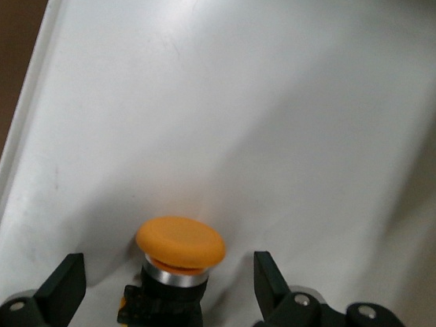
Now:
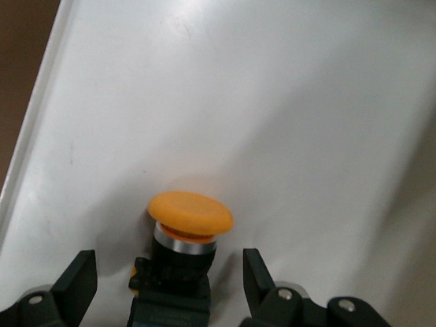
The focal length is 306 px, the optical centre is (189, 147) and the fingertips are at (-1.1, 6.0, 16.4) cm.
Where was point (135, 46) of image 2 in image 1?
[122, 64]
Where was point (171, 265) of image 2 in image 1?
[161, 299]
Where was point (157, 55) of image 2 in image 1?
[145, 74]
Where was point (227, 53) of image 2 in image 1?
[217, 72]
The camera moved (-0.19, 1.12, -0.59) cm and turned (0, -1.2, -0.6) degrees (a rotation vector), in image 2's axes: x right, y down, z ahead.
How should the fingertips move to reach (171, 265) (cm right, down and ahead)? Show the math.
In image 1: (161, 299)
Lens distortion: small
Without the rotation = (161, 299) rotated by (0, 1.2, 0.6) degrees = (166, 298)
Shift in y = 298 - 265 = 33 px
Pixels from centre = 298 - 147 = 151 px
Depth = (focal length * move down - pixels from centre * move ahead) / shift = (306 * 1.12 - 151 * (-0.59)) / 33 = (342.72 - (-89.09)) / 33 = 431.81 / 33 = 13.1 cm
Right of the camera = (x - centre x) * depth / focal length = (171 - 189) * 13.1 / 306 = -0.8 cm
Down from the camera = (y - centre y) * depth / focal length = (265 - 147) * 13.1 / 306 = 5.1 cm
From the fingertips = (right, down, depth) - fingertips = (-0.8, 5.1, 13.1) - (-1.1, 6.0, 16.4) = (0.3, -0.9, -3.3) cm
Is that point where the fingertips would close? maybe
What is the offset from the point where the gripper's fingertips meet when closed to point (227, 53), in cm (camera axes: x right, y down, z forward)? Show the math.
In image 1: (217, 72)
Lens distortion: small
Without the rotation = (217, 72) rotated by (0, 1.2, 0.6) degrees = (224, 72)
Shift in y = 72 - 53 = 19 px
Pixels from centre = 72 - 147 = -75 px
Depth = (focal length * move down - pixels from centre * move ahead) / shift = (306 * 1.12 - (-75) * (-0.59)) / 19 = (342.72 - 44.25) / 19 = 298.47 / 19 = 15.7 cm
Right of the camera = (x - centre x) * depth / focal length = (227 - 189) * 15.7 / 306 = 1.9 cm
Down from the camera = (y - centre y) * depth / focal length = (53 - 147) * 15.7 / 306 = -4.8 cm
From the fingertips = (right, down, depth) - fingertips = (1.9, -4.8, 15.7) - (-1.1, 6.0, 16.4) = (3.0, -10.8, -0.7) cm
Is that point where the fingertips would close? no
